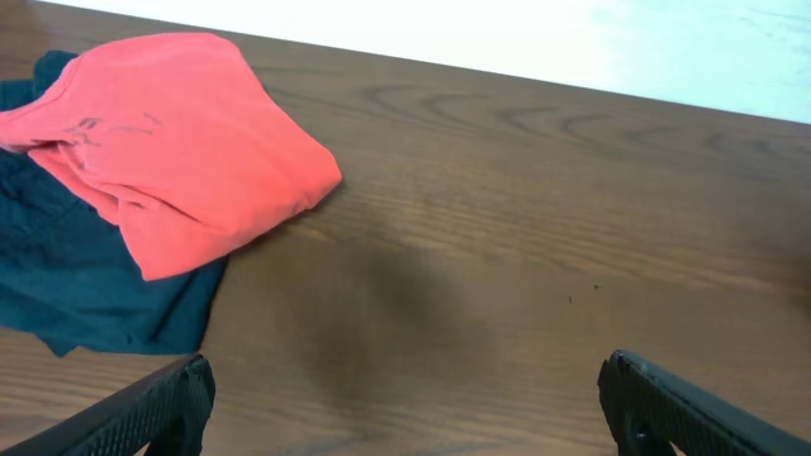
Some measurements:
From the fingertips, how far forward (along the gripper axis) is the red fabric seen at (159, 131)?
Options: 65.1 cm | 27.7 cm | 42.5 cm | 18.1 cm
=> 27.7 cm
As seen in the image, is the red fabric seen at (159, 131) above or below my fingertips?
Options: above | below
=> above
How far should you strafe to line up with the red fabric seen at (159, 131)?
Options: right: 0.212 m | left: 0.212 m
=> left: 0.212 m
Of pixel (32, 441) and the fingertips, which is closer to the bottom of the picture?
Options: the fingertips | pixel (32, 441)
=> pixel (32, 441)
